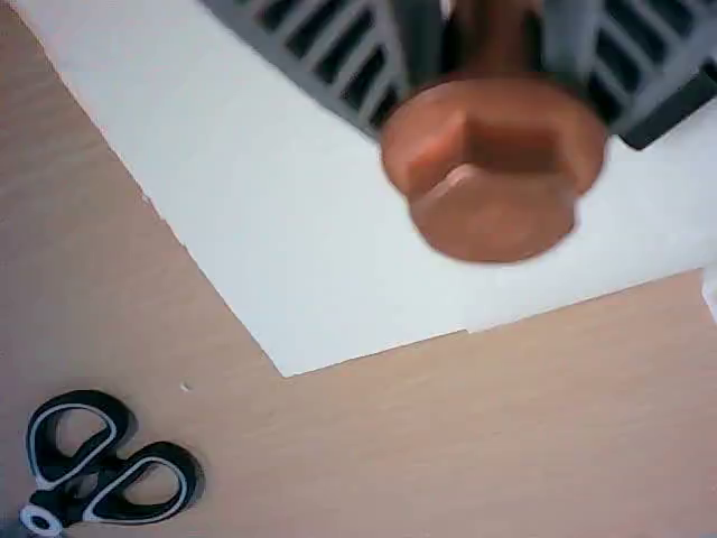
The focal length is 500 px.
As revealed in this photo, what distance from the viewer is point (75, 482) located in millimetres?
265
